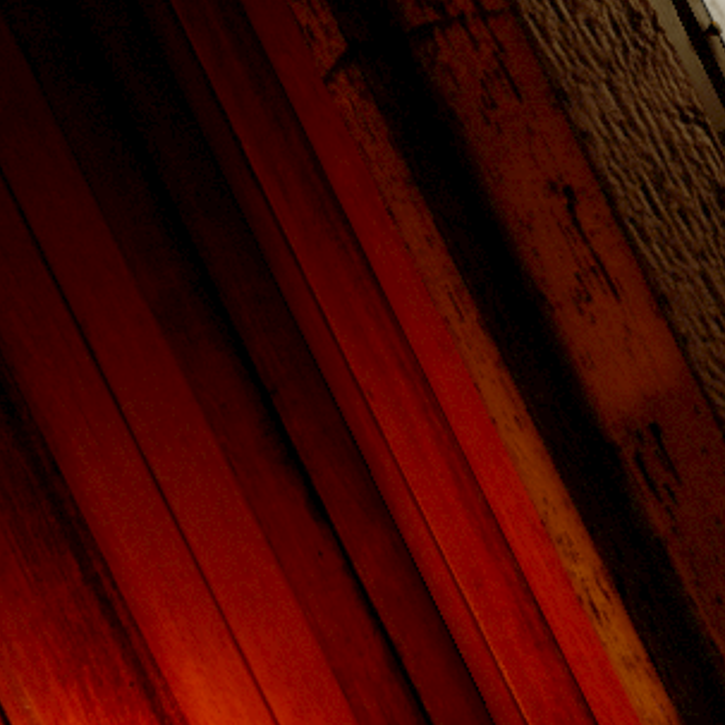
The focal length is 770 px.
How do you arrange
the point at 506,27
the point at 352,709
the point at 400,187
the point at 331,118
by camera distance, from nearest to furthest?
the point at 506,27 < the point at 400,187 < the point at 331,118 < the point at 352,709

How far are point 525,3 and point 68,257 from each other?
721mm

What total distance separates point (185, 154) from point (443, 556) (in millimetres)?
737

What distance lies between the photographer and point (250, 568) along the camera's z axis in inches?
44.0

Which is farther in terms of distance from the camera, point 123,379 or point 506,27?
point 123,379

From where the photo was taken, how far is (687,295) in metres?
0.66

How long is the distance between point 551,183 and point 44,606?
777 millimetres

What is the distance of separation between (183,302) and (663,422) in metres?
0.73

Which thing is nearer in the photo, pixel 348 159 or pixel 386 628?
pixel 348 159

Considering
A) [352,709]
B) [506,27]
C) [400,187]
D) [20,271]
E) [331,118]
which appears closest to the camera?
[506,27]

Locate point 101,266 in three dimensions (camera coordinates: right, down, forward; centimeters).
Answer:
(-36, -14, 111)

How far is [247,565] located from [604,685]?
51 centimetres

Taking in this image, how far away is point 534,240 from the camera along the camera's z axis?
2.34ft

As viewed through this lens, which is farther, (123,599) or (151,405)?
(151,405)

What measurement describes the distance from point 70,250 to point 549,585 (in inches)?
31.1

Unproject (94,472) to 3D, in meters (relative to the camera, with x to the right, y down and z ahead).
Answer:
(-0.34, 0.14, 1.05)

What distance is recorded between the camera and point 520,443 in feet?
2.51

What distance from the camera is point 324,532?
3.88ft

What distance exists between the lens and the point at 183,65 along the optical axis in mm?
1198

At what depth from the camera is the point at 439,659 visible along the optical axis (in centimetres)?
123

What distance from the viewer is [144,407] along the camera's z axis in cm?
109

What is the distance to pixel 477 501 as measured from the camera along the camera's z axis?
106 cm

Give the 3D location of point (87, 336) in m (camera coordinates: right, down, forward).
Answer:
(-0.36, -0.04, 1.08)
